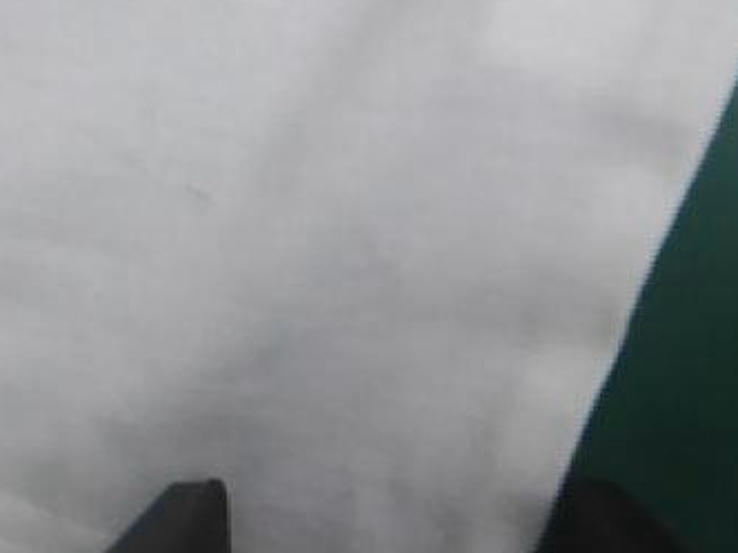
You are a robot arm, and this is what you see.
the point at (16, 534) distance from lens (centimetres) = 13.1
direct distance the point at (452, 229)–the T-shirt at (181, 123) (centimetres) = 2.9
dist the point at (361, 47) to the point at (147, 243) (centimetres) = 3.1
sensor-to-point at (147, 243) distance (centimetres) = 11.5
sensor-to-point at (634, 87) distance (centimetres) = 10.0
range to the T-shirt at (181, 123) (centimetres) = 11.0
